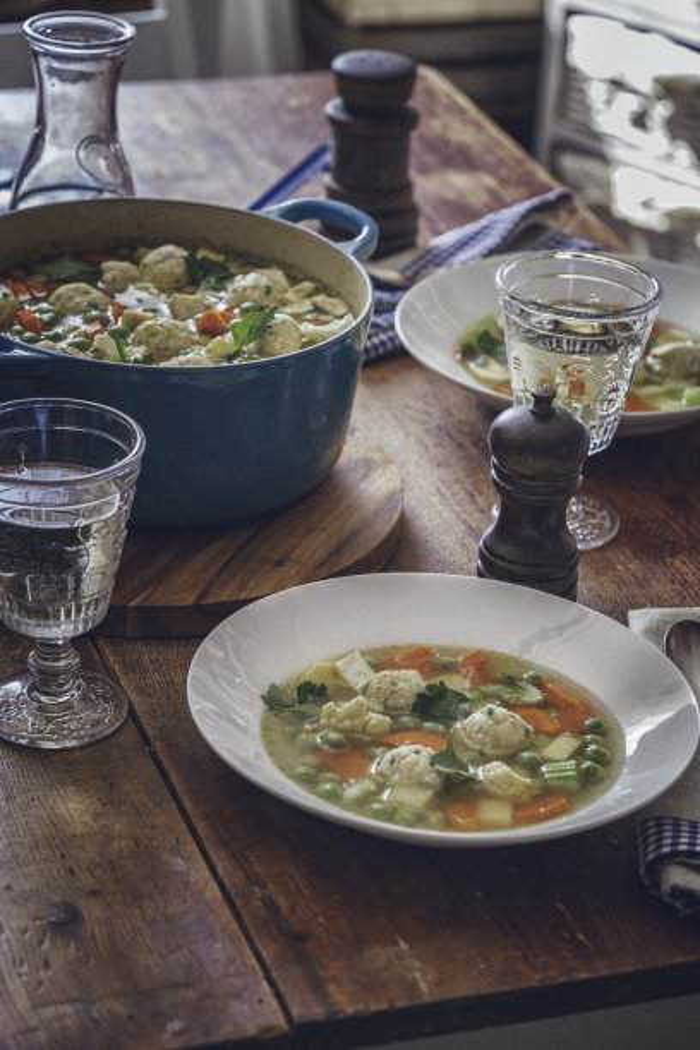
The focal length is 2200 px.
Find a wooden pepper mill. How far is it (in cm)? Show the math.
Location: (534, 496)
Edges: (529, 585), (541, 386)
Size in pixels = √((541 - 529)² + (585 - 386)²) = 199 px
Actual size ≈ 10.1 cm
Distance from the camera = focal length · actual size / size in pixels = 2200 · 10.1 / 199 = 111.7 cm
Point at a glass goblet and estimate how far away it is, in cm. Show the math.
Location: (579, 347)
Edges: (568, 251), (599, 546)
Size in pixels = √((599 - 568)² + (546 - 251)²) = 297 px
Actual size ≈ 16.0 cm
Distance from the camera = focal length · actual size / size in pixels = 2200 · 16.0 / 297 = 118.5 cm
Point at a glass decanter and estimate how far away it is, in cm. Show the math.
Location: (74, 110)
Edges: (67, 199), (83, 11)
Size in pixels = √((83 - 67)² + (199 - 11)²) = 189 px
Actual size ≈ 12.3 cm
Distance from the camera = focal length · actual size / size in pixels = 2200 · 12.3 / 189 = 143.2 cm
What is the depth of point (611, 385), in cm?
118.9
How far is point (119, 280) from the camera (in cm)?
129.6
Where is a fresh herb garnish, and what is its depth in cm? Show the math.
Location: (297, 700)
Edges: (263, 699), (325, 699)
Size in pixels = 325 - 263 = 62 px
Actual size ≈ 2.9 cm
Distance from the camera = focal length · actual size / size in pixels = 2200 · 2.9 / 62 = 102.9 cm
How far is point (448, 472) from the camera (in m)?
1.304
